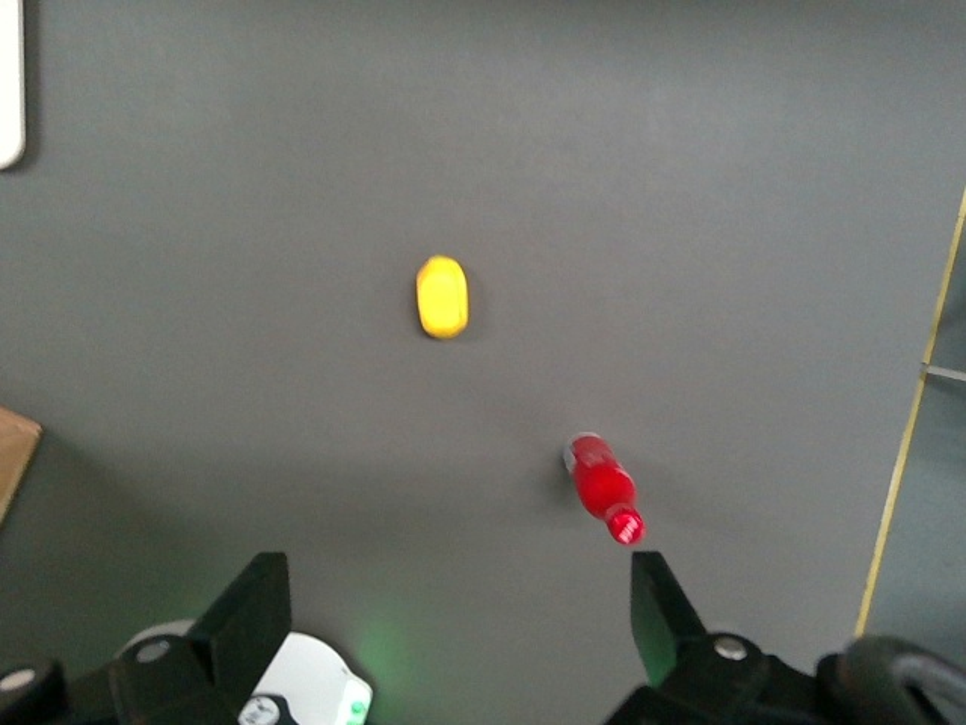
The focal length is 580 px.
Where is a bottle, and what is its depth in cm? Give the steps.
Pixel: (606, 487)
Endpoints: (583, 504), (628, 474)
Size in the image = sqrt((628 - 583)^2 + (504 - 474)^2) = 54 px
Physical size: about 5.0 cm
Depth = focal length * physical size / size in the image = 580 * 5.0 / 54 = 53.7 cm
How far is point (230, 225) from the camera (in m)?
0.594
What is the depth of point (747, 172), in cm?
60.9
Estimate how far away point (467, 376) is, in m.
0.633
